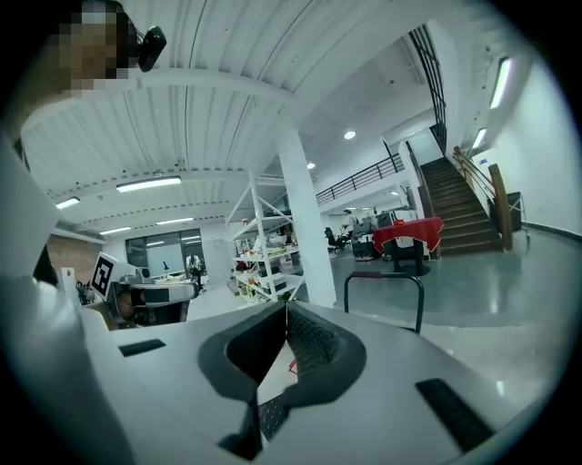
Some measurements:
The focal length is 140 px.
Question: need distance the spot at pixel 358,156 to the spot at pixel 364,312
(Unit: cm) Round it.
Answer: 765 cm

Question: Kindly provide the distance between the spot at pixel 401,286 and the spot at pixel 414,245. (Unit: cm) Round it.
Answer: 83 cm

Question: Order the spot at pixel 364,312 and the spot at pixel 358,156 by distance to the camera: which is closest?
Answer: the spot at pixel 364,312

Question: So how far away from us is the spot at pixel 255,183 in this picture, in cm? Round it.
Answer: 144 cm

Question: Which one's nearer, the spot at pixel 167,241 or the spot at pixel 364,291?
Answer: the spot at pixel 364,291

